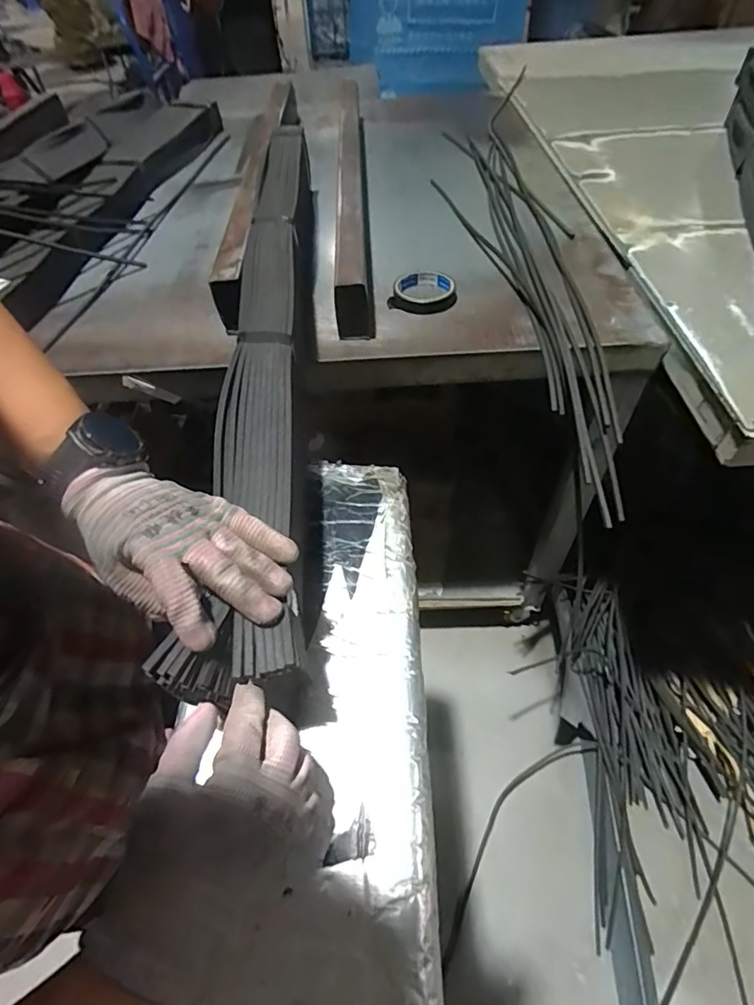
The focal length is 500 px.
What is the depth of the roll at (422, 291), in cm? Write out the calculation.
Endpoints: (387, 300), (456, 300)
Real span ≈ 10.0 cm
Apparent span = 456 - 387 = 69 px
Depth = focal length × real span / apparent span = 500 × 10.0 / 69 = 72.5 cm
